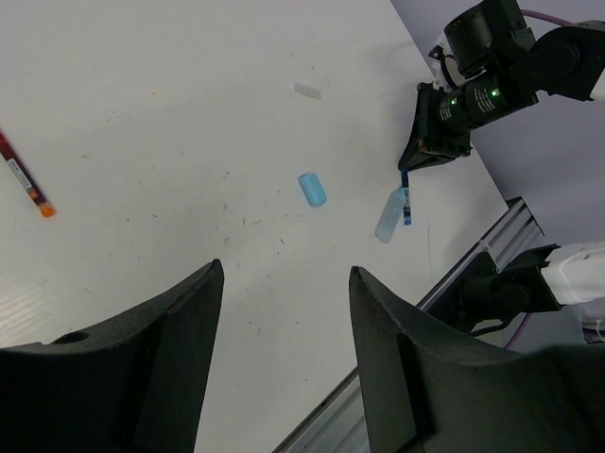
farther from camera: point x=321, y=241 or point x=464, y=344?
Point x=321, y=241.
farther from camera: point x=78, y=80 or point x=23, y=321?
Point x=78, y=80.
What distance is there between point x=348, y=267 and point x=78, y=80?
About 37.2 cm.
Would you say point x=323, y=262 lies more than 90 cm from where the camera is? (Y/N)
N.
